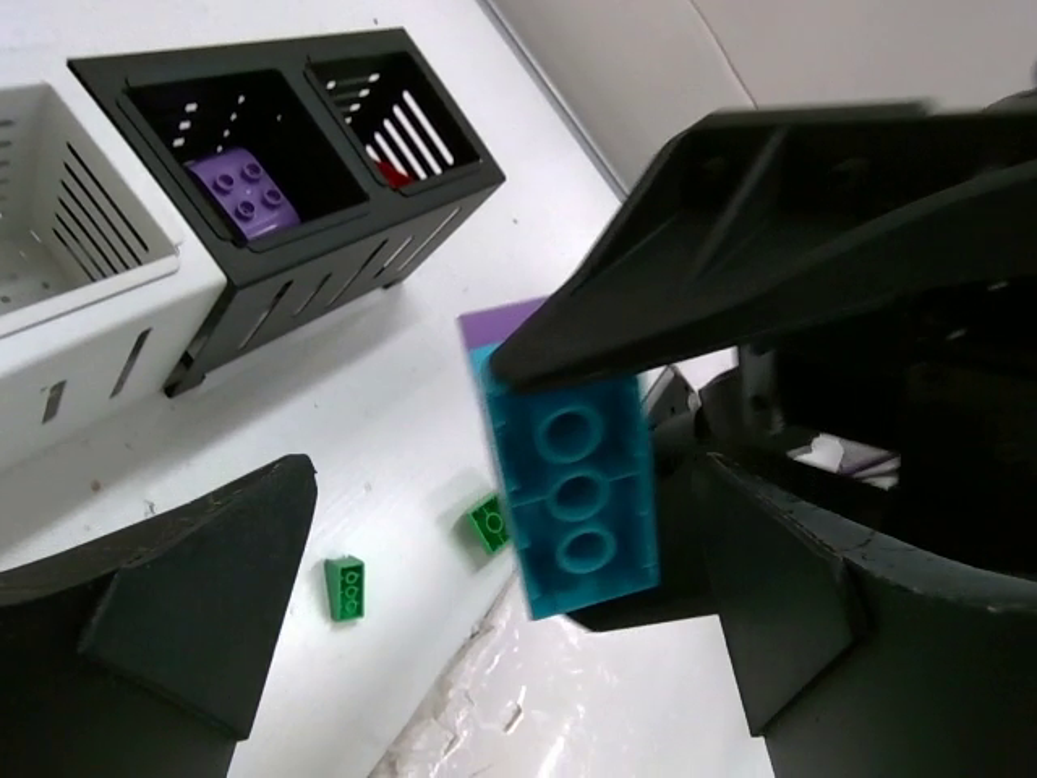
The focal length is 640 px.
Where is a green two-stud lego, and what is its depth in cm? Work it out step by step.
Pixel: (344, 574)
Edges: (344, 558), (344, 619)
Apparent size = 619 - 558 = 61 px
Physical size ≈ 3.5 cm
Depth = focal length · physical size / apparent size = 640 · 3.5 / 61 = 36.7 cm
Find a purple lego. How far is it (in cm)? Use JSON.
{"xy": [243, 187], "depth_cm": 31.4}
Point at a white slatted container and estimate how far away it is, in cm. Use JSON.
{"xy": [106, 292], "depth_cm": 21.6}
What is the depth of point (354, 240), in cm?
29.3
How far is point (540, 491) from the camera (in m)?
0.13
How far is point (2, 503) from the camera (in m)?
0.28
